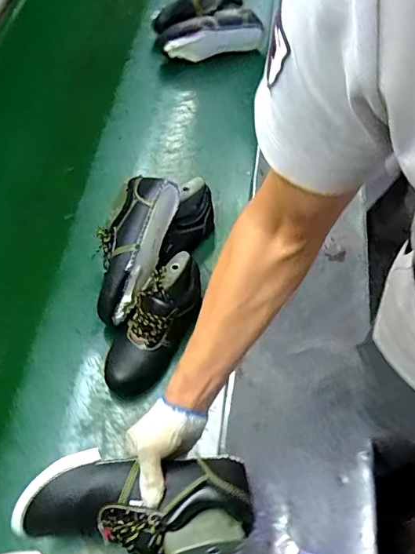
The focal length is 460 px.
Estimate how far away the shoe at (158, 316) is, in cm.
81.6
